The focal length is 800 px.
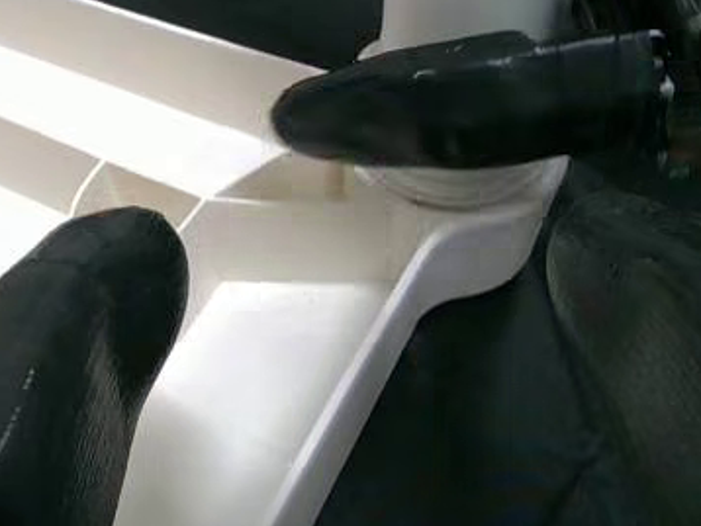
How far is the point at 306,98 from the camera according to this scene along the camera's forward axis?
6.12 inches

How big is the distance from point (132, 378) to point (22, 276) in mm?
15

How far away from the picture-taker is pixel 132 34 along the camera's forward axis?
237 mm

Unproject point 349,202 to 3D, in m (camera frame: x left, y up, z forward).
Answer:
(0.000, 0.016, 0.201)

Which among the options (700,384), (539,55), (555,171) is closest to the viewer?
(700,384)

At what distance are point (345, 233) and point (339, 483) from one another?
60 mm

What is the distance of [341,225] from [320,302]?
21 mm

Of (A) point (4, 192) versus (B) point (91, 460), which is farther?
(A) point (4, 192)

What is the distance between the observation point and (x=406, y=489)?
184 mm

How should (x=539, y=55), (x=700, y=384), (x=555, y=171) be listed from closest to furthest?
(x=700, y=384) < (x=539, y=55) < (x=555, y=171)

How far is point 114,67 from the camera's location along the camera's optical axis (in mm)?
250

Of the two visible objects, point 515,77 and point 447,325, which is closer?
point 515,77

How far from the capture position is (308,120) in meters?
0.156

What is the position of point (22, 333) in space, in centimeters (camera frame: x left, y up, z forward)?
(2.8, -0.6, 6.6)

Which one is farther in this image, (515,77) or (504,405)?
(504,405)

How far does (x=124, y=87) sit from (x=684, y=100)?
17.7 cm

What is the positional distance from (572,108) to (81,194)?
0.132 m

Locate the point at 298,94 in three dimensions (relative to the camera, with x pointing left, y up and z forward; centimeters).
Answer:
(1.0, 3.4, 15.7)

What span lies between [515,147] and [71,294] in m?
0.095

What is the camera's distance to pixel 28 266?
0.256 feet

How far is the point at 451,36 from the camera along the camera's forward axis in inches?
6.10

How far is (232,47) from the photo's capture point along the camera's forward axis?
22.3cm

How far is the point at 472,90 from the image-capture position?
0.139 m
